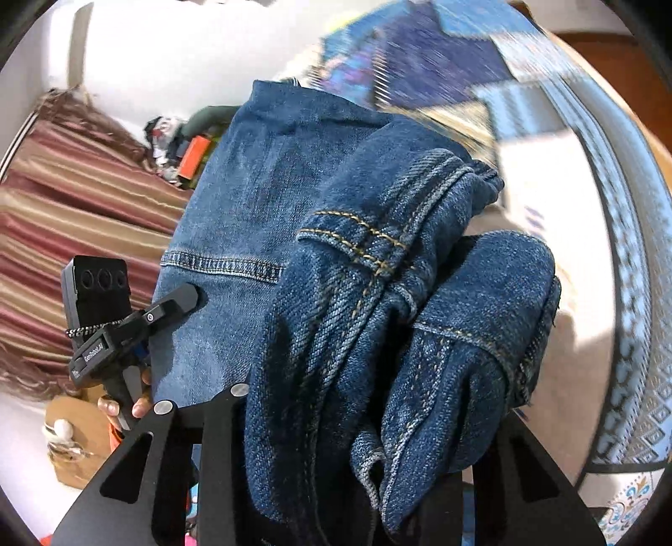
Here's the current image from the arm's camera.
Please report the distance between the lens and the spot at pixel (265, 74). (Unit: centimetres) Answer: 115.6
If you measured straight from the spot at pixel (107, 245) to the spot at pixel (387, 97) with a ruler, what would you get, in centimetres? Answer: 186.6
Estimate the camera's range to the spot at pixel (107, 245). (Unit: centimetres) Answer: 128.1
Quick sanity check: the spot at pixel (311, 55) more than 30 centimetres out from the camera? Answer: yes
